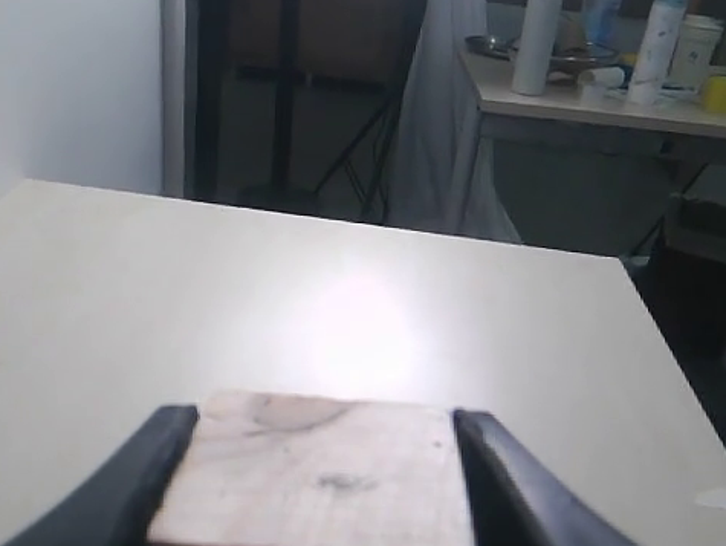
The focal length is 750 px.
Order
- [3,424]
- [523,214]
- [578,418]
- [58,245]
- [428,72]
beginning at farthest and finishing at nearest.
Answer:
[523,214] > [428,72] > [58,245] > [578,418] > [3,424]

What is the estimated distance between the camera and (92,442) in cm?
49.4

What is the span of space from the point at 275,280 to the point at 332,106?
93.33 inches

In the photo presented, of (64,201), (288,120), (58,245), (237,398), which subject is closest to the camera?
(237,398)

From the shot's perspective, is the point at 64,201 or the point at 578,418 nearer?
the point at 578,418

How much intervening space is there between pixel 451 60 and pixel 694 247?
815mm

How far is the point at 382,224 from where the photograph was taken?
2.443 metres

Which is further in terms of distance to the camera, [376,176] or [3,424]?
[376,176]

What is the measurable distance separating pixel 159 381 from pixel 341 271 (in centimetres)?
25.1

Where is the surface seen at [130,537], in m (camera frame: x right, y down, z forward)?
(-0.024, 0.027, 0.077)

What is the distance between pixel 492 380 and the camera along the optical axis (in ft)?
2.043

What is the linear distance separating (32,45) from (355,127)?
2184 mm

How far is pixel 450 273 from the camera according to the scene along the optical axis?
0.789 metres

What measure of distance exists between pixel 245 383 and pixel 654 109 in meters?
1.276

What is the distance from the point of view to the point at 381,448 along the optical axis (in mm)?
101

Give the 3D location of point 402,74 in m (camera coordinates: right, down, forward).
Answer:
(0.127, -0.637, 2.417)

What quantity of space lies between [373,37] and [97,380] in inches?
101.34

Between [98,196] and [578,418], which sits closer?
[578,418]

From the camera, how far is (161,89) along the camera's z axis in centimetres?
132.6

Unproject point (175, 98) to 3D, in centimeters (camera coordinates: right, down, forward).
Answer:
(-34.1, -31.6, 134.5)

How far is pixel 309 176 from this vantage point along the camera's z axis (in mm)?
2827

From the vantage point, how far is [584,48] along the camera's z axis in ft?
5.549

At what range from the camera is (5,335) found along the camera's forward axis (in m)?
0.587
